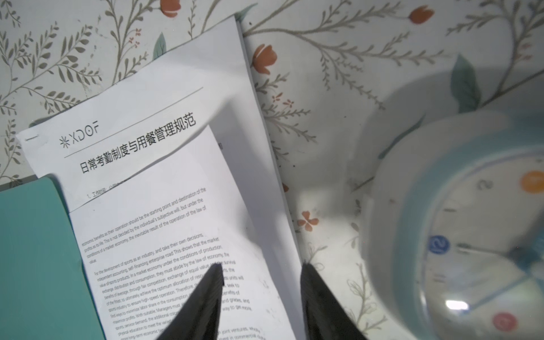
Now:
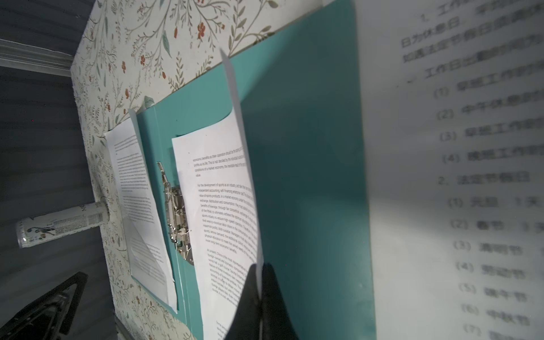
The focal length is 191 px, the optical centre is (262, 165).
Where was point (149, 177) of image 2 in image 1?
out of view
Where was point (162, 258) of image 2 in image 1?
out of view
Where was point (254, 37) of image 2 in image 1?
[8, 179]
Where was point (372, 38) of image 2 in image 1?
[70, 201]
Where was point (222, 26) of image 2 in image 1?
out of view
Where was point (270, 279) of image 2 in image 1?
on the gripper
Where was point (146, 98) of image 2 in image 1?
out of view
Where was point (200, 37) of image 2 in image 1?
out of view
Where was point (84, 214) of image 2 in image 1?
out of view
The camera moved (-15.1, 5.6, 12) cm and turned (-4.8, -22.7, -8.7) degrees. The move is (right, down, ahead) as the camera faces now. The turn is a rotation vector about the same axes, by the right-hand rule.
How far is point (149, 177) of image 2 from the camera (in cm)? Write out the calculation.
Match in image 1: out of view, so can't triangulate
Depth by eye ≈ 30.3 cm
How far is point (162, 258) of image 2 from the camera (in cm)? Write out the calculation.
Match in image 1: out of view, so can't triangulate
Depth by eye ≈ 31.3 cm
